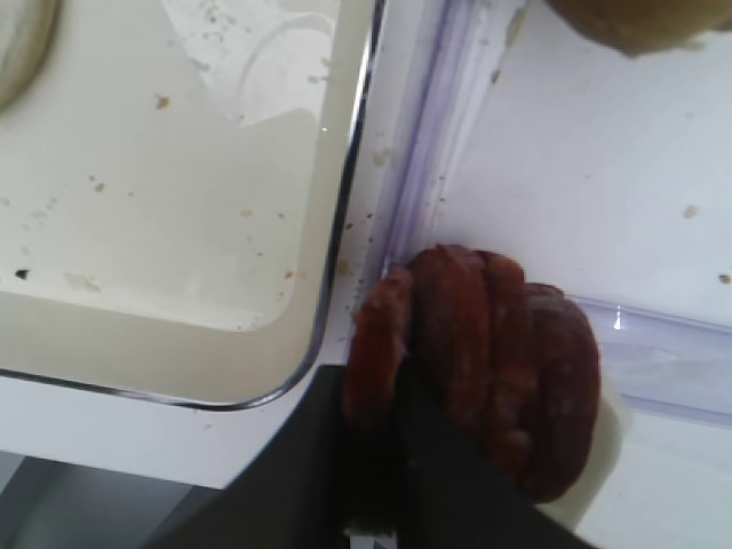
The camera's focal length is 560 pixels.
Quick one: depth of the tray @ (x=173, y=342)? Roughly 168 mm
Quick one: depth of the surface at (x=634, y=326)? Roughly 171 mm
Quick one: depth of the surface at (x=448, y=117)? Roughly 146 mm
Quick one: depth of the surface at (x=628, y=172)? Roughly 151 mm
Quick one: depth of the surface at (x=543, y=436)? Roughly 108 mm
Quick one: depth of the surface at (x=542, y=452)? Roughly 108 mm
